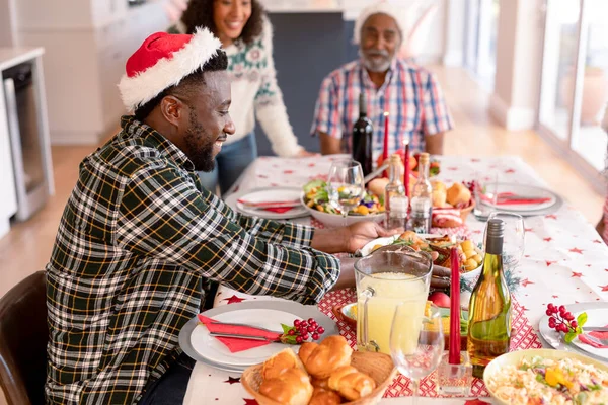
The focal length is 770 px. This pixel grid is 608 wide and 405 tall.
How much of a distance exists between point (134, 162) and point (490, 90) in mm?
7062

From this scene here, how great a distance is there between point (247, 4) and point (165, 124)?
1534 mm

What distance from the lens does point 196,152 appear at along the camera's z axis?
1610mm

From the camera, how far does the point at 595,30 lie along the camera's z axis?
5.24 m

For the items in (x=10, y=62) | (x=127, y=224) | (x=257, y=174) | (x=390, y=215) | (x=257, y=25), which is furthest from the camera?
(x=10, y=62)

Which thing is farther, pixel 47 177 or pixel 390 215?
pixel 47 177

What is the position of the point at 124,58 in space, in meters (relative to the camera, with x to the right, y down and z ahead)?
(-1.54, -1.23, 6.55)

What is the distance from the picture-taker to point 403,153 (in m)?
2.33

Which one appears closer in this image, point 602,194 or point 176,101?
point 176,101

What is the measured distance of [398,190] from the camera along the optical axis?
76.4 inches

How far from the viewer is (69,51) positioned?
5.71m

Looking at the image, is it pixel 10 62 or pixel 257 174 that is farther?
pixel 10 62

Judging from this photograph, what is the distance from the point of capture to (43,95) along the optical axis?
445 cm

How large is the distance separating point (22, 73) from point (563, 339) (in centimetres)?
360

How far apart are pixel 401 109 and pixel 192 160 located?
1.65 meters

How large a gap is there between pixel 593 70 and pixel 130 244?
483 cm

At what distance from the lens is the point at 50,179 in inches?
184

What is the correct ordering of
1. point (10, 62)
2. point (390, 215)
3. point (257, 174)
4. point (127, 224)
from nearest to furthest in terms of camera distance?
point (127, 224), point (390, 215), point (257, 174), point (10, 62)

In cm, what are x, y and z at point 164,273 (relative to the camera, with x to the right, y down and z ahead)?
(-27, 14, 151)

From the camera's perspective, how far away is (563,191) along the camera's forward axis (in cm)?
471

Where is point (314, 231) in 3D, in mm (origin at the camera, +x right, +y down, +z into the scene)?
(26, 70, 1861)

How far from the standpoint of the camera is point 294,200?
2.20 metres

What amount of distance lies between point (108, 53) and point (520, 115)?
11.0 ft
